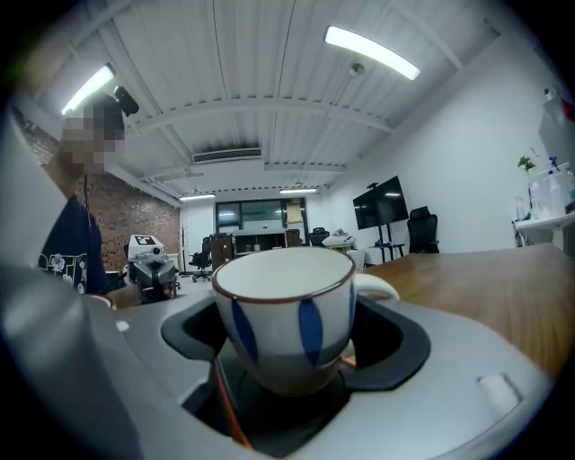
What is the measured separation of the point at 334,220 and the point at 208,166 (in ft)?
13.380

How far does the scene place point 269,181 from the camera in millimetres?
4279

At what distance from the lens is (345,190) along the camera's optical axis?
152.74 inches

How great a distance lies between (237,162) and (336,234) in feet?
8.194

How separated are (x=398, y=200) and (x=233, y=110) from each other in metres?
2.827

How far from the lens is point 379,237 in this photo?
261.9 centimetres

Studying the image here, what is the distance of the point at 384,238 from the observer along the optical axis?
7.975 ft

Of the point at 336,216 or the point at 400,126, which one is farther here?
the point at 336,216

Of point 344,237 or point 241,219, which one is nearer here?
point 344,237

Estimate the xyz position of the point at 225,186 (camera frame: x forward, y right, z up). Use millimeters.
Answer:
(4250, -2180, 1364)

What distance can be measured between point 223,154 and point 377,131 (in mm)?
3239

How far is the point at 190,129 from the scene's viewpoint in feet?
5.896

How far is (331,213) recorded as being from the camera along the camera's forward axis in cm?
491.9

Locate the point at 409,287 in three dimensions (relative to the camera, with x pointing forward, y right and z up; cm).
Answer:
(21.6, 25.0, -12.9)

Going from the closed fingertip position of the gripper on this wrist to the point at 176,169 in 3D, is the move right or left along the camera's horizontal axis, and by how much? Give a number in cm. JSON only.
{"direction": "left", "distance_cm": 267.8}

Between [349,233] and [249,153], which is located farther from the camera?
[349,233]

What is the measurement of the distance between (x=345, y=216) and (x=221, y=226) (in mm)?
4224

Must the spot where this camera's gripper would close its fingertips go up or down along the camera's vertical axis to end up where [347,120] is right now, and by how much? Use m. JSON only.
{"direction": "up", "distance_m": 2.027}

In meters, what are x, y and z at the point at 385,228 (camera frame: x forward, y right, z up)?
(2.403, 1.925, -0.042)

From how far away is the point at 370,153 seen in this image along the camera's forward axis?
2.691 meters

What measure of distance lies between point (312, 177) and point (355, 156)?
147.3cm

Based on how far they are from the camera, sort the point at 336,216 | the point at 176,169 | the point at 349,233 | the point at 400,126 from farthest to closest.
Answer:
1. the point at 336,216
2. the point at 349,233
3. the point at 176,169
4. the point at 400,126

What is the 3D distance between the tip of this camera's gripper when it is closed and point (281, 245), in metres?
2.255

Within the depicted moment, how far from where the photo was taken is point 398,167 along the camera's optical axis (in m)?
2.027

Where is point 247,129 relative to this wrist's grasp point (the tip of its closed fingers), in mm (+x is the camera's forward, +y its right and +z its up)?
(2038, -786, 1851)

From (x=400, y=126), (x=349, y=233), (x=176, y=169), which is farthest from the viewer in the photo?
(x=349, y=233)

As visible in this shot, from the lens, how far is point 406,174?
6.195 feet
